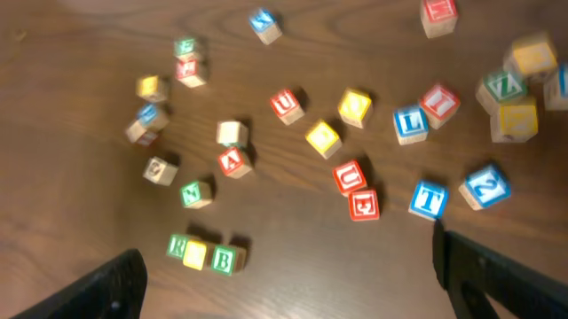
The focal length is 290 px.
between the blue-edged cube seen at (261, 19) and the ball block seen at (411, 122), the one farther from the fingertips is the blue-edged cube.
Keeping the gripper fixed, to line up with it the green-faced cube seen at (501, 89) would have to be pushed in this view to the left.
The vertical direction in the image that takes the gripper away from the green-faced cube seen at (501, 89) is down.
